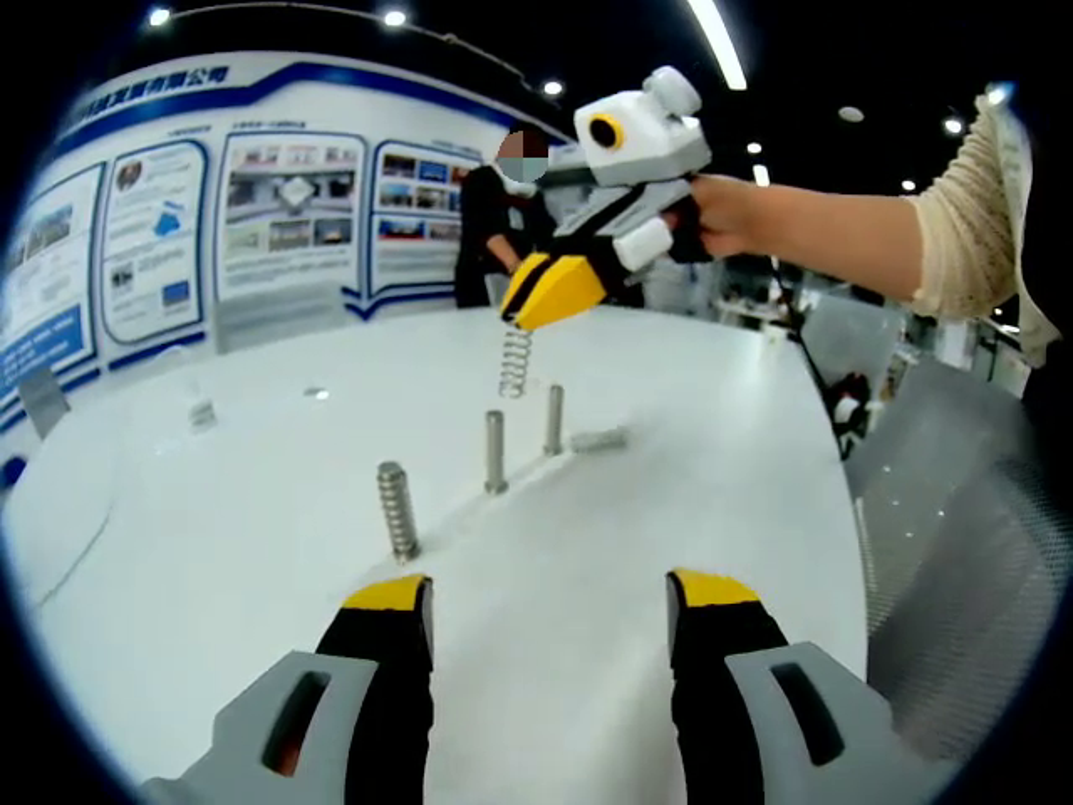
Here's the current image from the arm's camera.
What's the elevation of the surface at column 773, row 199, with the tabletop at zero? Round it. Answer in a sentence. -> It's 0.23 m up.
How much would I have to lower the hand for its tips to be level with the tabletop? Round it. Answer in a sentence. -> The tips are 0.05 m up.
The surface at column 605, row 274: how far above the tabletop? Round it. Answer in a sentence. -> It's 0.15 m up.
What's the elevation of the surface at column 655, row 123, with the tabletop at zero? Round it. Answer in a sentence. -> Its height is 0.25 m.
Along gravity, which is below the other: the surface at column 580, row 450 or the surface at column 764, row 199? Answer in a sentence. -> The surface at column 580, row 450 is lower.
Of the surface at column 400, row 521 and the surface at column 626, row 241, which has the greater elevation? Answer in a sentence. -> The surface at column 626, row 241 is higher.
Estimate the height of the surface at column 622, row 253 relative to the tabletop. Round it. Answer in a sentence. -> Its height is 0.16 m.
